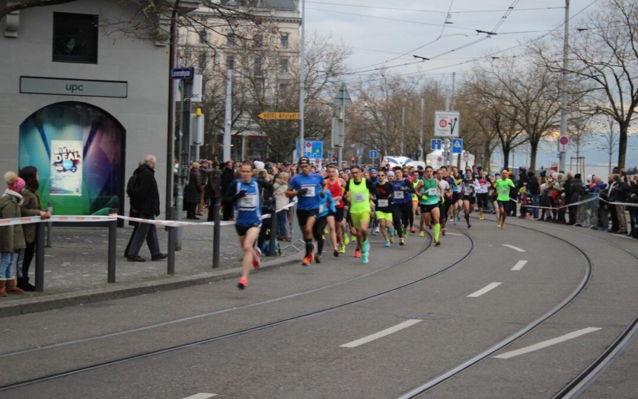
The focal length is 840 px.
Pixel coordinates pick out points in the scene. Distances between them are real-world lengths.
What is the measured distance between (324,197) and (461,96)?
3977 cm

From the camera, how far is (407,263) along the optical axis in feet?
51.1

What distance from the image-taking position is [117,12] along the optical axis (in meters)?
19.1

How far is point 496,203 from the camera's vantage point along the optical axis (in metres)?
25.5

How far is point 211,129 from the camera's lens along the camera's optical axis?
153 feet

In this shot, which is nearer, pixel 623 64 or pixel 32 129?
pixel 32 129

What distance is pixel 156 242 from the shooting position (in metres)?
14.5

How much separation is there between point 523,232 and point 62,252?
13.9 meters

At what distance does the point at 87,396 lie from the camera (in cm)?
587

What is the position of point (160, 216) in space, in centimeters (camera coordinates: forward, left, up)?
(2055, 390, -42)

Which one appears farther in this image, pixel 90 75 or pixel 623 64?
pixel 623 64

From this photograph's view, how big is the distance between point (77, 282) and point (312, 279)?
12.1 feet

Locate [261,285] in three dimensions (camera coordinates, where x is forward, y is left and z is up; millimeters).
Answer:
(12414, 855, -1281)

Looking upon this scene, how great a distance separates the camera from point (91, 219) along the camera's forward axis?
1172 cm

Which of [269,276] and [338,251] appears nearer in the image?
[269,276]

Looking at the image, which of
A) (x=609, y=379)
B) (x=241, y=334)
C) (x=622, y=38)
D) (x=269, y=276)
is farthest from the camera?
(x=622, y=38)

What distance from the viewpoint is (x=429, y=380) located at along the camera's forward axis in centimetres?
638

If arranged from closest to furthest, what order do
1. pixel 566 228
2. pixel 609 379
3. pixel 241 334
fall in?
pixel 609 379 → pixel 241 334 → pixel 566 228

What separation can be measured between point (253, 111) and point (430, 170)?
1122 inches

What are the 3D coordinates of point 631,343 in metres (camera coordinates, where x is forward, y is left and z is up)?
(8.01, -3.00, -1.38)

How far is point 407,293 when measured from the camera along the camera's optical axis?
37.7 feet

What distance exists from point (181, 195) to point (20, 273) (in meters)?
5.08

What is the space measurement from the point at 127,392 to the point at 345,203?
43.6 ft
